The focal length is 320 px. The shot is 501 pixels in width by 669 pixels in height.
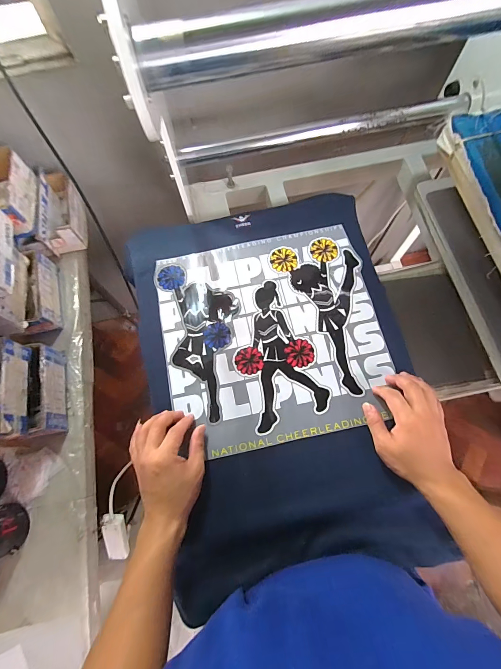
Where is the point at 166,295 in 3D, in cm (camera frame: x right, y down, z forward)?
(-14.3, -6.7, 55.1)

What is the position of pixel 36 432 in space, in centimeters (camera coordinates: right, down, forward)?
(-36.6, 16.7, 55.1)

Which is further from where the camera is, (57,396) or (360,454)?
(57,396)

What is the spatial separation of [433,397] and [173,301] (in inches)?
16.48

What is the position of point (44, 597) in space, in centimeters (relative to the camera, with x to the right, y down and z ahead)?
(-34.4, 44.0, 54.0)

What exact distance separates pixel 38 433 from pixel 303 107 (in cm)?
90.2

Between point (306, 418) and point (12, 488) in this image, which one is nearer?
point (306, 418)

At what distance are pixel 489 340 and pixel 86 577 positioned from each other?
2.571 ft

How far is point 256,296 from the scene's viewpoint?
544 mm

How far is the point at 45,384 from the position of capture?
0.574 m

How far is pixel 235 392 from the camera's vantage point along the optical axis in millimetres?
496

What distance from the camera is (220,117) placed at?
2.522 ft

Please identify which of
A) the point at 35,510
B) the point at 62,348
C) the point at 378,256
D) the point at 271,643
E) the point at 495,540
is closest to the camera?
the point at 271,643

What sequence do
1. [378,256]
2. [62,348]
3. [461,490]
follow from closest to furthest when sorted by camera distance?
[461,490]
[62,348]
[378,256]

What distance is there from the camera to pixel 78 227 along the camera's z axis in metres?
0.715

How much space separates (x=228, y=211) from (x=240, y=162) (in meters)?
0.139

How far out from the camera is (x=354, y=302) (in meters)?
0.534

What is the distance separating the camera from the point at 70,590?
1.780 ft

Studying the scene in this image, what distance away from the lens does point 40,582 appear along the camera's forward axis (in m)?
0.549

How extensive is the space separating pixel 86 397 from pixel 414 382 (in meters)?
0.599

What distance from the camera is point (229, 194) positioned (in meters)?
0.767

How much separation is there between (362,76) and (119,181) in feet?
1.966

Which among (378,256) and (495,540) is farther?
(378,256)
